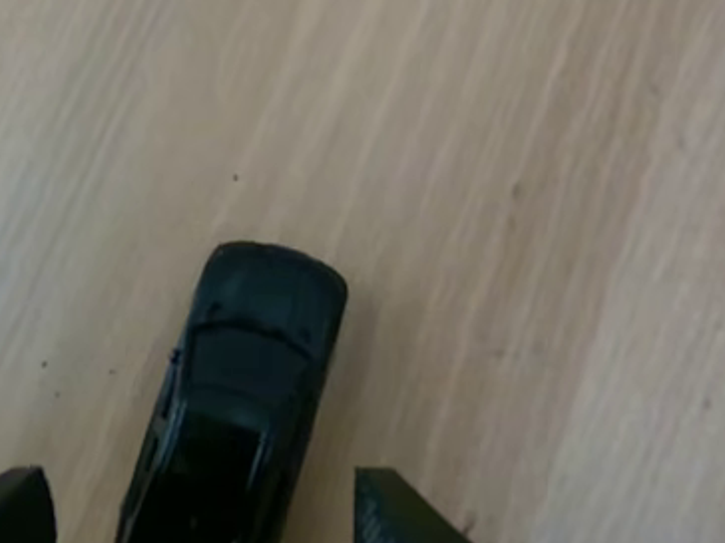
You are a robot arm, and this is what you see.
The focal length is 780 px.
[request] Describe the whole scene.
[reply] A black toy car sits on a light surface with a wood-grain pattern, with its lower end cut off by the bottom of the photo. Two dark gripper tips show at the bottom edge, one on either side of the car. The rest of the surface is mostly bare, with a few small dark specks.
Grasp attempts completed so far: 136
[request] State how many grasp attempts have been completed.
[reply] 136 grasp attempts have been completed.
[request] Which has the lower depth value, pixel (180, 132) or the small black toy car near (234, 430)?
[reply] That would be the small black toy car near (234, 430).
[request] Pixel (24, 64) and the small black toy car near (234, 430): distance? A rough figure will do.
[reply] Looks like 0.09m.
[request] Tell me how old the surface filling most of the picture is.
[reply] I can't tell the surface's age from a photo.
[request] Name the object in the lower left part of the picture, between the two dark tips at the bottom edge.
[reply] A black toy car.
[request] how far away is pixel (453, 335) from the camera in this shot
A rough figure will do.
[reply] Looks like 0.15m.
